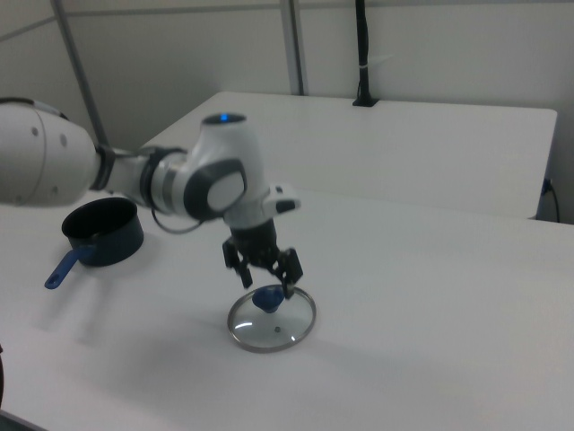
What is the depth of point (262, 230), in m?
0.888
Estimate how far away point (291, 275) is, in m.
0.916
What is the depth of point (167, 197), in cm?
77.1
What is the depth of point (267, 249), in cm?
91.5
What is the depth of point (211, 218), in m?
0.789
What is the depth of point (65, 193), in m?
0.595
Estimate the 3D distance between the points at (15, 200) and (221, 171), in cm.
27.8
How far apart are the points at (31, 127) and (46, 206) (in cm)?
9.2
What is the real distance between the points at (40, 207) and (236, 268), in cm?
44.6
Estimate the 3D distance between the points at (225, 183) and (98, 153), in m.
0.177
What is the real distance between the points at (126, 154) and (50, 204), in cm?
21.1
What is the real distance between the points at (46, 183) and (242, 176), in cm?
29.9
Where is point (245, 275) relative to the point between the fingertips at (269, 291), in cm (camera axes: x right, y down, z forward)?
-4.5, -2.9, 0.5
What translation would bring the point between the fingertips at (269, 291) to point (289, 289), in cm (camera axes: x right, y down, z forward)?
3.6, -0.9, -4.5
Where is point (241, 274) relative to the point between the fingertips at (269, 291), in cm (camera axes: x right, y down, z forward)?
-5.1, -3.1, 0.0
